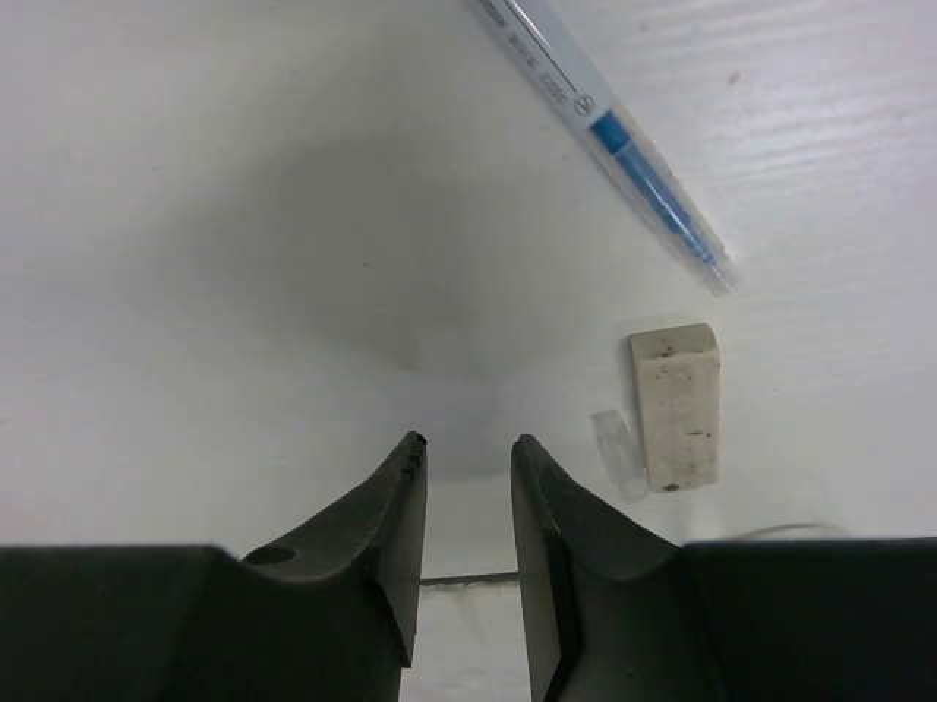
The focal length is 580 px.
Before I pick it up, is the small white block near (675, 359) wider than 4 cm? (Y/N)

N

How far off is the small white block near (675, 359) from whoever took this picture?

~14.7 cm

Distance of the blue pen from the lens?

~10.5 cm

